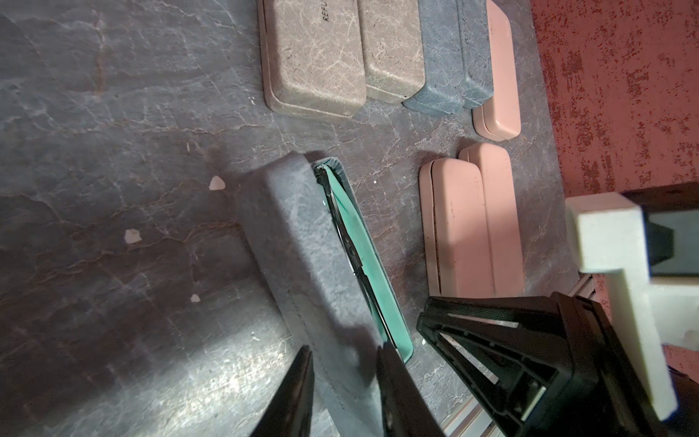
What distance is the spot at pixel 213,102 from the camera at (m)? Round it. Close to 0.15 metres.
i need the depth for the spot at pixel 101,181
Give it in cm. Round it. Close to 12 centimetres.
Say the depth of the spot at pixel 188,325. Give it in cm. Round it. About 14 centimetres from the camera.
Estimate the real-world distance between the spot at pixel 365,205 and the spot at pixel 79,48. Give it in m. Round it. I get 0.19 metres.
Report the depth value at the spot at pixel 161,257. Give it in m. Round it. Depth: 0.13 metres.
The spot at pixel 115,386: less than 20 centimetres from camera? yes
